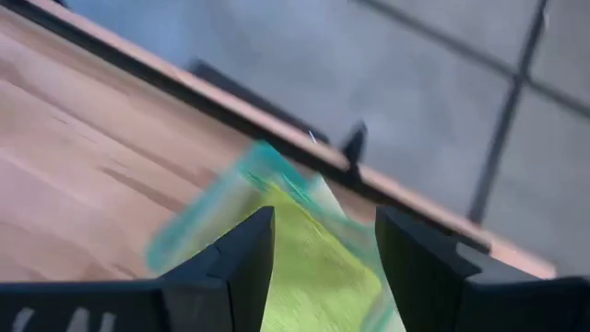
Distance of point (361,183) from the lens? (Unit: meters) Format: JSON
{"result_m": 0.4}

Which one is more distant from the lens: point (401,15) or point (62,251)? Format: JSON
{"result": "point (401,15)"}

Need depth of point (498,207) from the camera. (Unit: meters) Format: JSON
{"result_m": 1.4}

Depth of point (536,92) from the viewer? (Unit: meters) Format: JSON
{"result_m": 1.7}

Point (328,58) is how far from the camera? (Unit: meters) Format: JSON
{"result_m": 1.5}

How far is it from point (372,89) over to point (361,183)? (Unit: meters) Format: JSON
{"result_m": 1.2}

How far apart, point to point, are point (62,251) and point (401,15)? (Unit: meters) Format: JSON
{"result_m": 1.8}

I'd like the distance from the camera to point (372,89). (Unit: meters) Format: JSON
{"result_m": 1.5}

